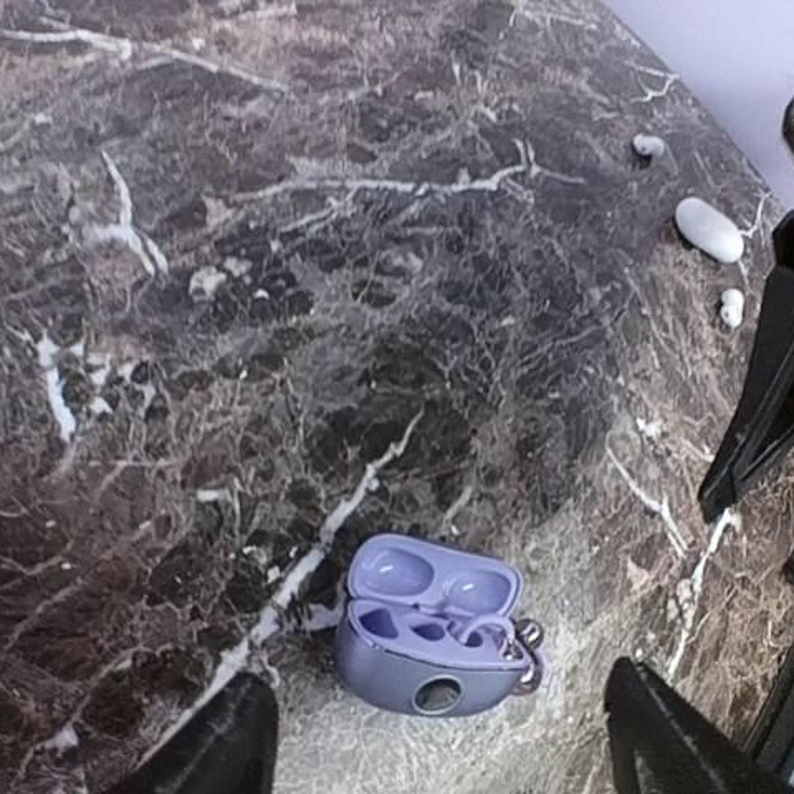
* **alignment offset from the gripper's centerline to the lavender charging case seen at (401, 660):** 11 millimetres left and 41 millimetres down
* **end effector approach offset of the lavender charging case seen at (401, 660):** 44 millimetres
